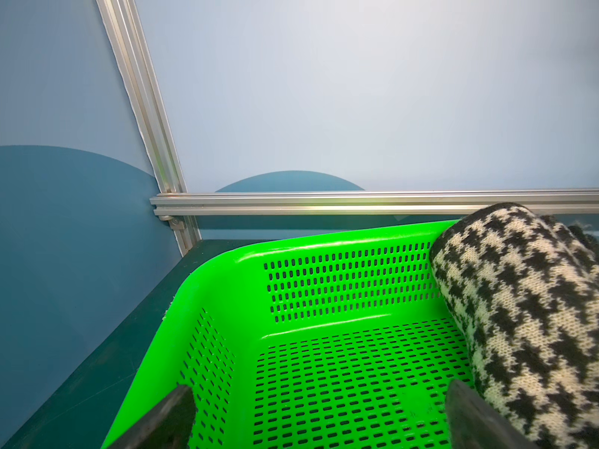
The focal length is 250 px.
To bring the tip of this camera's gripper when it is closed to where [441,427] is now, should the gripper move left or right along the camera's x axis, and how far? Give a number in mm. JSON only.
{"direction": "right", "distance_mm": 100}

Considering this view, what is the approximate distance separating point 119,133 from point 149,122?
0.048 meters

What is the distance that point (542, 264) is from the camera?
0.160 m

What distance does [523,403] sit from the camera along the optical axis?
5.15 inches

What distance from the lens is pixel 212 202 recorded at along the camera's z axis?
1.402ft

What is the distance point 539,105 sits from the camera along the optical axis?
0.342 meters

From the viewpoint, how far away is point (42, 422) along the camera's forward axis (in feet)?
0.714

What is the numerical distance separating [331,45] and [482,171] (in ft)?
0.973

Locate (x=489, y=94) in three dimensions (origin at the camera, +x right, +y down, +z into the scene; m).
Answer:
(0.273, -0.175, 0.350)

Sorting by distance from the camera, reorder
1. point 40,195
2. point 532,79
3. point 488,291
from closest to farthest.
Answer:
point 488,291
point 40,195
point 532,79

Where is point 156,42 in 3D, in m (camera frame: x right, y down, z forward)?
(-0.212, -0.254, 0.411)

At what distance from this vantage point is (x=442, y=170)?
401mm

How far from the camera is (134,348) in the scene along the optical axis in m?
0.276

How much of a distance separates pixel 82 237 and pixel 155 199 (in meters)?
0.121

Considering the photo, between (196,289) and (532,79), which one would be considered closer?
(196,289)

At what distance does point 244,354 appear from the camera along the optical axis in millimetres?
245

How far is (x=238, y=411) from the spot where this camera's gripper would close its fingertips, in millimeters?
148

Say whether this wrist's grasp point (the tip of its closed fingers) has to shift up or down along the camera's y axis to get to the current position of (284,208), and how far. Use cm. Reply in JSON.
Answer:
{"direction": "up", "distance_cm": 7.8}

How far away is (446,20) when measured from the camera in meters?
0.331

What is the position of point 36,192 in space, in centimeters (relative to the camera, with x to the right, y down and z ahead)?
(-27.8, -3.1, 29.1)

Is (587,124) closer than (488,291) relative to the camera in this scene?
No

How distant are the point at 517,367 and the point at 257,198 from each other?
36.1cm

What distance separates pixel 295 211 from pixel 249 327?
0.637ft

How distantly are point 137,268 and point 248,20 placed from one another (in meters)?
0.375

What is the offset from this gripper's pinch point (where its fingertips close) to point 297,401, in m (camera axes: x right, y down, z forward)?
(-0.009, 0.084, 0.112)

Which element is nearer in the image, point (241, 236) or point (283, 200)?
point (283, 200)

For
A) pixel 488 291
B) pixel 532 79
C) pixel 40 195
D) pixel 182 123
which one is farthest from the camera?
pixel 182 123
